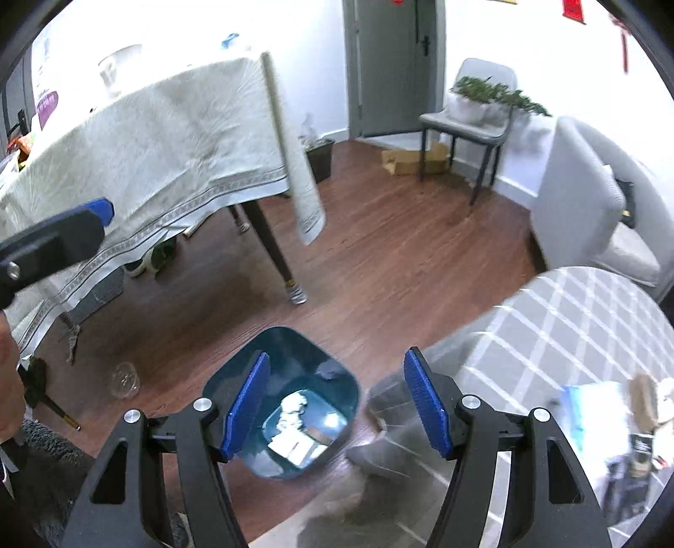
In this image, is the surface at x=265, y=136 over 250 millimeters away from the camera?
Yes
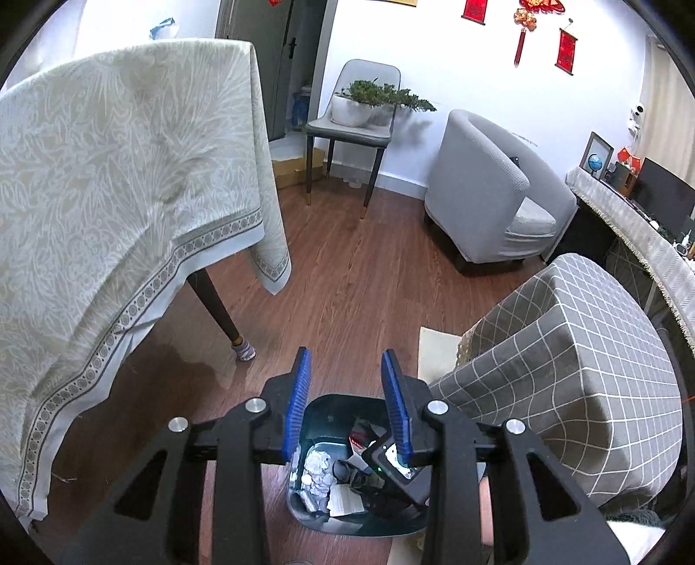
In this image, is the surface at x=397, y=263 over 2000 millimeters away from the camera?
No
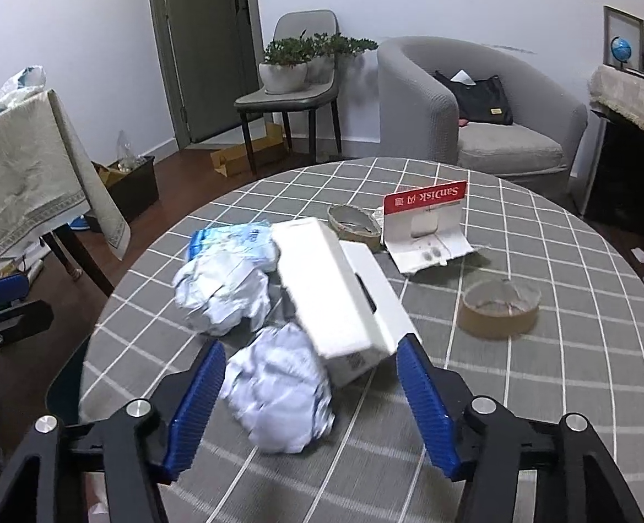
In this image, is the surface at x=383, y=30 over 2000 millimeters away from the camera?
No
